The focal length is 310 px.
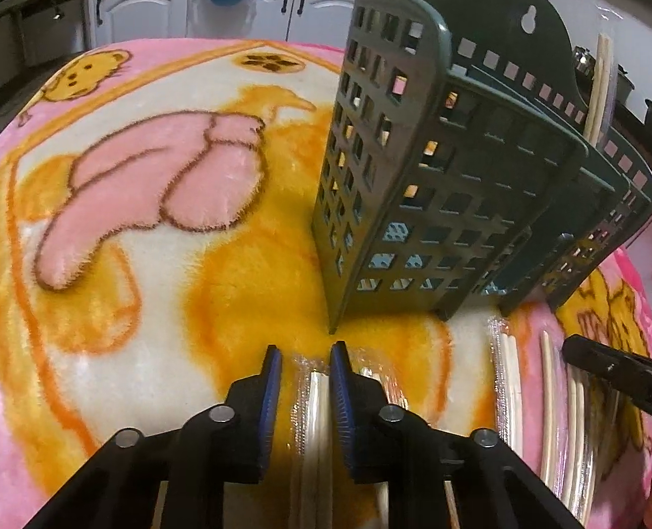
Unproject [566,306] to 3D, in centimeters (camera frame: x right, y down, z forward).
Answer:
(18.6, 2.8, 18.5)

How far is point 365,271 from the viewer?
0.108m

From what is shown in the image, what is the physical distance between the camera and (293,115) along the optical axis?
23.8 centimetres

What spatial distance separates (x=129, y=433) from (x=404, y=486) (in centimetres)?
6.9

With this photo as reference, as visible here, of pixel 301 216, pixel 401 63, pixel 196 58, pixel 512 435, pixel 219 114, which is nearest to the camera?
pixel 401 63

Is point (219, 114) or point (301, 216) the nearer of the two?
point (301, 216)

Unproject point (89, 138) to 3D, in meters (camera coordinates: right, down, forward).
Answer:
(-0.182, -0.104, 0.177)

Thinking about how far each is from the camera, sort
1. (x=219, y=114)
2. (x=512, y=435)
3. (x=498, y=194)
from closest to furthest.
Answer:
(x=498, y=194) → (x=512, y=435) → (x=219, y=114)

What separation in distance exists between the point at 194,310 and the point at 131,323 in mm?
29

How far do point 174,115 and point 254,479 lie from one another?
9.97 inches

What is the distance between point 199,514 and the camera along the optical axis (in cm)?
4.0

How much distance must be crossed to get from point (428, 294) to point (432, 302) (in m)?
0.010

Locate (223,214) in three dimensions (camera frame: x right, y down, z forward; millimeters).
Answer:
(-54, -27, 157)

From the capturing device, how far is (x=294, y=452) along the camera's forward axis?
0.098m

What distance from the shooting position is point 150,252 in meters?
0.132

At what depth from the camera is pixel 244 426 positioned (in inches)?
2.80

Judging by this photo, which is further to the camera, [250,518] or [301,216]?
[301,216]

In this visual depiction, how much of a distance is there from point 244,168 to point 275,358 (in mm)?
124

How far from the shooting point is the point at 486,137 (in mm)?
68

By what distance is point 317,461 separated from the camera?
9.6 cm

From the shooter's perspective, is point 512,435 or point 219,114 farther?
point 219,114

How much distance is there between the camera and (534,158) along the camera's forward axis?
75 millimetres

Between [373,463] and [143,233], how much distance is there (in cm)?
14.3
